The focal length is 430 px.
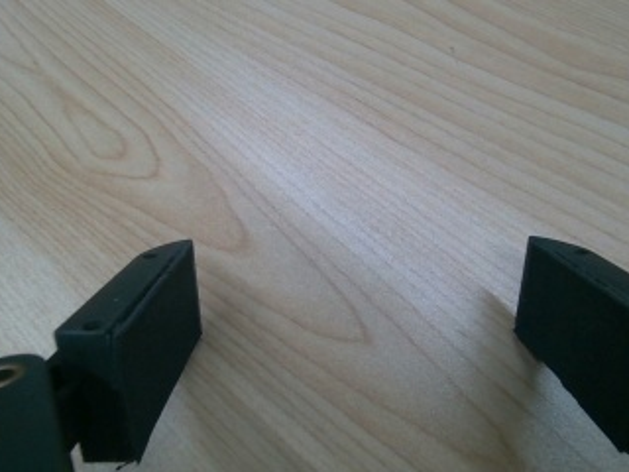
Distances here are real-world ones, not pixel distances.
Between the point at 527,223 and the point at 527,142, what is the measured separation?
0.03 meters

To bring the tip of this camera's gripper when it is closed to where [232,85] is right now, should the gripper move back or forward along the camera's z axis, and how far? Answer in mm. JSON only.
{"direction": "forward", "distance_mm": 30}

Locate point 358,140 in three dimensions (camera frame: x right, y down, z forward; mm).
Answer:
(14, -29, 130)

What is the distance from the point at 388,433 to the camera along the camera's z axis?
0.09m

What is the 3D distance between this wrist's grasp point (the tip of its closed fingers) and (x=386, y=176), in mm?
28

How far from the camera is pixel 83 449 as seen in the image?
0.06 meters

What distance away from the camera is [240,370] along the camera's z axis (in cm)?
9.8

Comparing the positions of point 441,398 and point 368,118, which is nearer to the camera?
point 441,398

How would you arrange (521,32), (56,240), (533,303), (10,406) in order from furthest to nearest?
(521,32)
(56,240)
(533,303)
(10,406)

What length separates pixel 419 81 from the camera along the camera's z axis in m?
0.14

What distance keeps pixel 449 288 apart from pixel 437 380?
2.3cm

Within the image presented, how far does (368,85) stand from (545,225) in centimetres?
7.0

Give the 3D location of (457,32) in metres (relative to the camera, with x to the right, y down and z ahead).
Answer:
(0.052, -0.074, 0.154)

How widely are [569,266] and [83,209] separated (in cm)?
11.9

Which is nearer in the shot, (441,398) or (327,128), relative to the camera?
(441,398)

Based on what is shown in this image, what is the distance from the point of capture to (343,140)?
0.428 ft

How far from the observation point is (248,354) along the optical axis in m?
0.10

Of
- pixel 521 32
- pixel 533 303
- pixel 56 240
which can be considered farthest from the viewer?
pixel 521 32

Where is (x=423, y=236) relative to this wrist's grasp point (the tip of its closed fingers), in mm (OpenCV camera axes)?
(18, -6, 2)

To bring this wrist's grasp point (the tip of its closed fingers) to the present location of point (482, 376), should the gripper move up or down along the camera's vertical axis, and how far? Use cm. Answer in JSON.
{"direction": "down", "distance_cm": 2.5}

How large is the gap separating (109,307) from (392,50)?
0.422 ft

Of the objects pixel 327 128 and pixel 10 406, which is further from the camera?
pixel 327 128

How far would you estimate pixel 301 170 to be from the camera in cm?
12.5

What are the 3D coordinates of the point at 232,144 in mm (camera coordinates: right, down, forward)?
(-25, -28, 130)

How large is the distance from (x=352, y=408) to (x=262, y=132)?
8.3 cm

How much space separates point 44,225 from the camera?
11.8cm

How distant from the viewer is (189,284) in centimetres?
8.6
